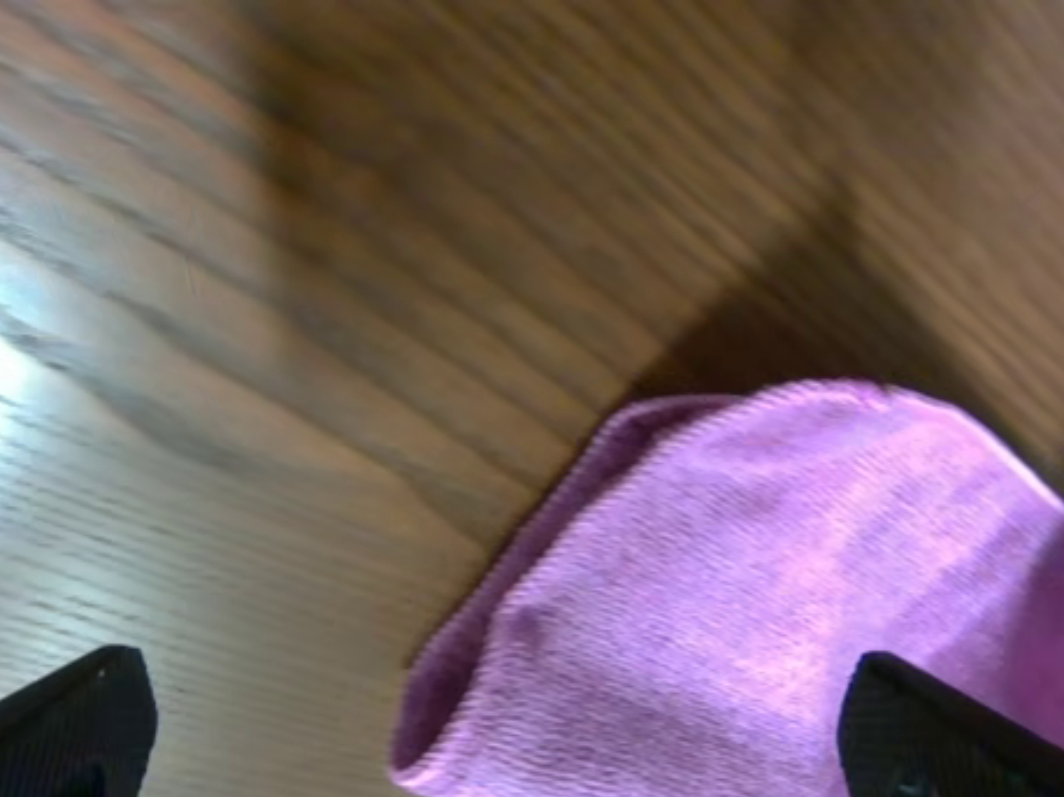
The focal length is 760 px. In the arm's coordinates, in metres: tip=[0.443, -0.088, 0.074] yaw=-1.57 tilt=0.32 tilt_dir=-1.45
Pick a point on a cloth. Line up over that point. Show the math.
Cloth: at (800, 526)
Going straight down, the gripper lands at: (369, 430)
Offset right in the image: about 0.108 m
Offset up in the image: about -0.036 m
Image right, in the arm's axes = (cos(yaw), sin(yaw)) = (cos(-1.57), sin(-1.57)) = (0.001, -1.000)
Image up, in the arm's axes = (-sin(yaw), cos(yaw)) = (1.000, 0.001)
Move = offset right * image right + offset up * image up = 0.108 * (0.001, -1.000) + (-0.036) * (1.000, 0.001) = (-0.036, -0.108) m
Goal = tip + move = (0.443, -0.088) + (-0.036, -0.108) = (0.407, -0.196) m
Distance to move = sqrt((-0.036)^2 + (-0.108)^2) = 0.114 m
Lined up before moving (within 0.02 m)? 0.114 >= 0.02, so no
